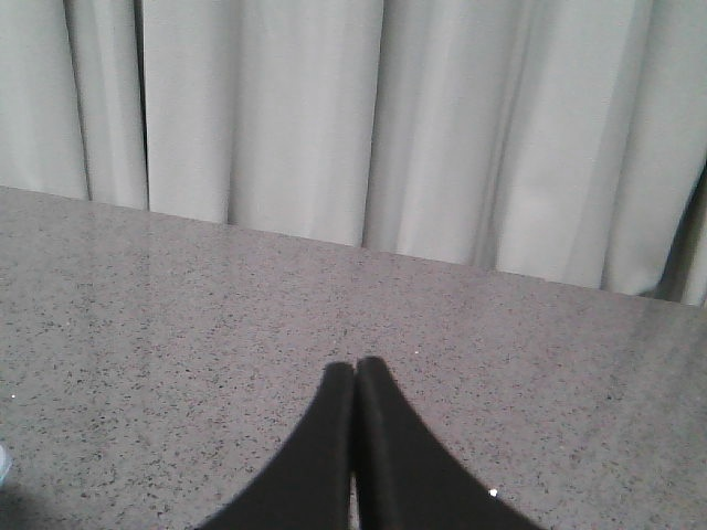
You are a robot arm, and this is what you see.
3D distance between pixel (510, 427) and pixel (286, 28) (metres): 0.460
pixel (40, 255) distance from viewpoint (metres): 0.533
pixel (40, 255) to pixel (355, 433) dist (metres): 0.542
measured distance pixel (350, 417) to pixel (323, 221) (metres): 0.569
